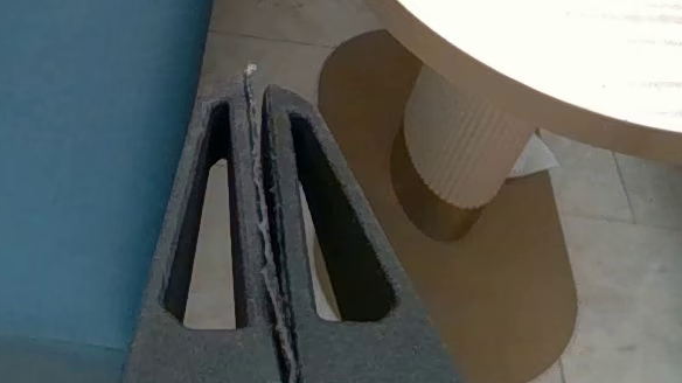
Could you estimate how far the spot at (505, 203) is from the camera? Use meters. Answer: 1.293m
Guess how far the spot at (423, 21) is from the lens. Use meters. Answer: 0.361m
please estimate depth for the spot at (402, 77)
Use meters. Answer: 1.417m
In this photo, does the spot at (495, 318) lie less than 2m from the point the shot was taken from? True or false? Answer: true
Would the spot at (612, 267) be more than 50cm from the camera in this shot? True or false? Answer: true
